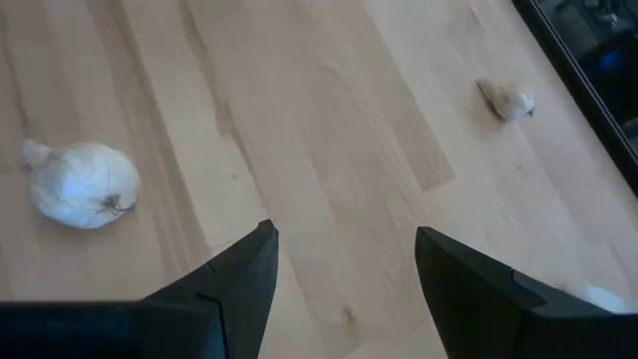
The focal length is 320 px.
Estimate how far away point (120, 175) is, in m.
0.165
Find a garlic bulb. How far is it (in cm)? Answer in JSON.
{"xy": [85, 179], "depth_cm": 15.3}
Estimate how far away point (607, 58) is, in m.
1.913
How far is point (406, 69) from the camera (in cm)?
34.1
